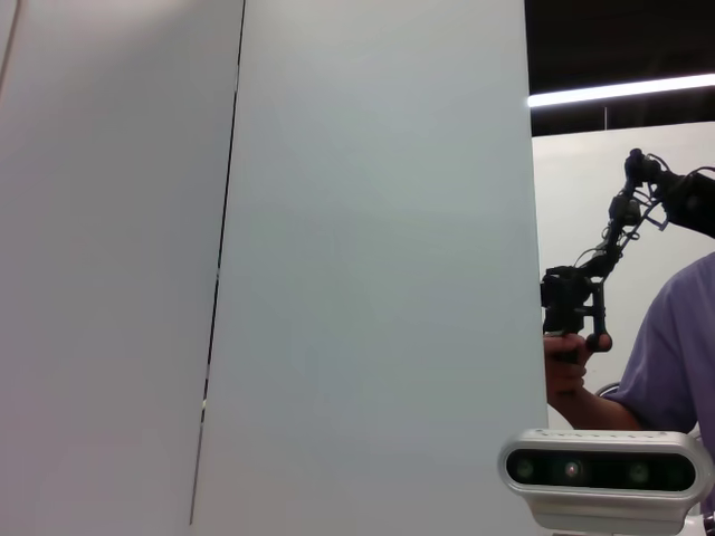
> When you look at this picture and think about how far things are from the camera, which would you say is nearer, pixel 673,35 or pixel 473,239?
Options: pixel 473,239 | pixel 673,35
pixel 473,239
> Tell me: pixel 186,248 or pixel 350,31, which is nearer the camera?
Options: pixel 350,31 | pixel 186,248
pixel 186,248
> What's the as-the-crow-flies distance from pixel 564,211 to pixel 473,239?
Options: 1905 mm | 2833 mm
2833 mm
> How far does the camera sit from pixel 564,211?
Options: 3485 mm | 6116 mm
3485 mm
> Is pixel 152,182 less than 1100 mm away from where the picture was taken?
Options: No | Yes
Yes
> Give an estimate of the distance between pixel 186,248 and pixel 152,182.
Options: 99 mm | 47 mm
99 mm
> Along the viewing direction, how far away is pixel 583,220?
Options: 908 mm | 466 mm | 3451 mm | 1770 mm
3451 mm
> Between pixel 673,35 and pixel 583,220, what's the distance?
Options: 638 mm | 442 mm | 921 mm | 1329 mm
1329 mm
